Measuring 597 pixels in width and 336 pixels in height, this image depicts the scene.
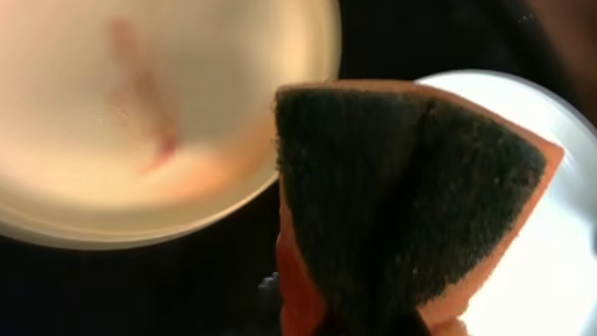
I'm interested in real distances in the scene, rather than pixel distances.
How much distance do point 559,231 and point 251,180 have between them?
172 millimetres

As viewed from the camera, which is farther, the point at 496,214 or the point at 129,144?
the point at 129,144

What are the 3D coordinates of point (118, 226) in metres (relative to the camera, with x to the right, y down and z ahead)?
(-0.076, 0.025, 0.219)

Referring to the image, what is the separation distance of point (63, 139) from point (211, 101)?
0.208 feet

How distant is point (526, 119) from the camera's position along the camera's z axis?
0.841 feet

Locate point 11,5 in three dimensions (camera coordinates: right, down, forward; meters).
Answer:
(-0.117, -0.067, 0.214)

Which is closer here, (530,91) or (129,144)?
(129,144)

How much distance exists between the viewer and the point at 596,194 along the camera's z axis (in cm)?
25.5

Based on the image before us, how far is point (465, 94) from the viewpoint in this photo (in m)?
0.253

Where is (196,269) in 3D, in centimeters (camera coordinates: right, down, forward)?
(-4.6, 4.8, 23.6)

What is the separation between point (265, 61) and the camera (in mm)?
240

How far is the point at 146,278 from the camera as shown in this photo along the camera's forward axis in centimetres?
23.2

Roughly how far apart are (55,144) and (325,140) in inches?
6.69

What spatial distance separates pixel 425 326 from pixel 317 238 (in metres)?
0.024

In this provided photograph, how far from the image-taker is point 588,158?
0.839 ft

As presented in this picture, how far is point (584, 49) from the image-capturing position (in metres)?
0.289

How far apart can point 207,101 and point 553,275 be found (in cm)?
20.7

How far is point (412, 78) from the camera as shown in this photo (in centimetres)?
26.5

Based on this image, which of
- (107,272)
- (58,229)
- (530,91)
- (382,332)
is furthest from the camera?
(530,91)

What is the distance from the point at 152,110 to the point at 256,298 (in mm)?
100

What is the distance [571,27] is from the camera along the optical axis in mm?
290

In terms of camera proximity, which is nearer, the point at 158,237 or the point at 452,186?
the point at 452,186

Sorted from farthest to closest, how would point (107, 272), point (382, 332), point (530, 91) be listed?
1. point (530, 91)
2. point (107, 272)
3. point (382, 332)
